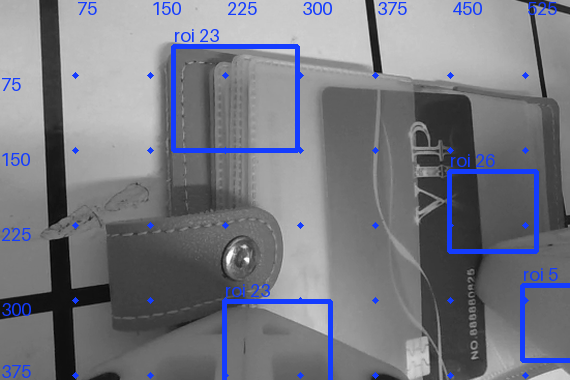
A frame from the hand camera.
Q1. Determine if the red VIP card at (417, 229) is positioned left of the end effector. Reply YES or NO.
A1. NO

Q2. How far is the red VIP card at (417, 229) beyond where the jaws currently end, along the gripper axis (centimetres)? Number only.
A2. 3

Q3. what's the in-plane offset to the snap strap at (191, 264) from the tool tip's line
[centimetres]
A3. 1 to the left, then 2 up

